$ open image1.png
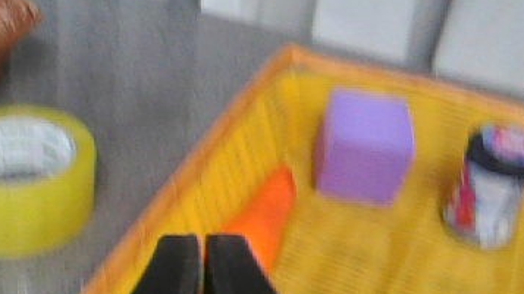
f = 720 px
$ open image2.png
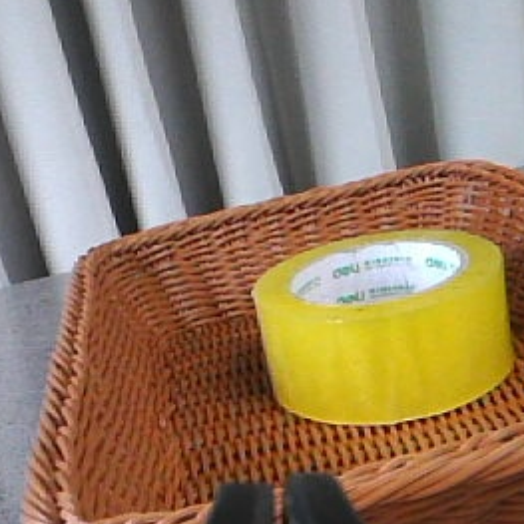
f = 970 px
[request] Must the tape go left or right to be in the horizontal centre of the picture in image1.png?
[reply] right
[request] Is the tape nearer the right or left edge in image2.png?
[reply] right
